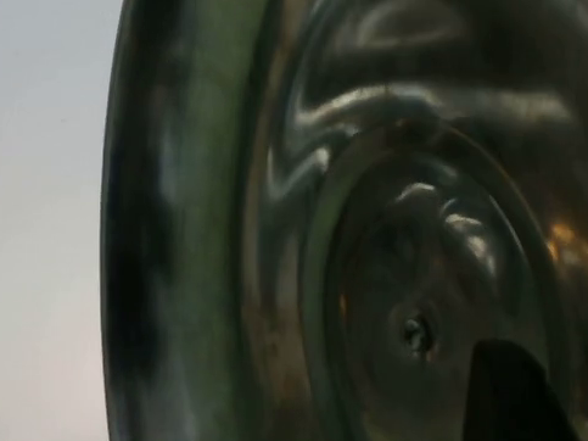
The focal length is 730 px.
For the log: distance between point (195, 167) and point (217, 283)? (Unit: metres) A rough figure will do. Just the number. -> 0.03
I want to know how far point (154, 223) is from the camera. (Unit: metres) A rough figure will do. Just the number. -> 0.21
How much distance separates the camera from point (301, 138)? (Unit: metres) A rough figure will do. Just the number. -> 0.20
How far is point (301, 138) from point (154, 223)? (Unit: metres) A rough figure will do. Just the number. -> 0.05
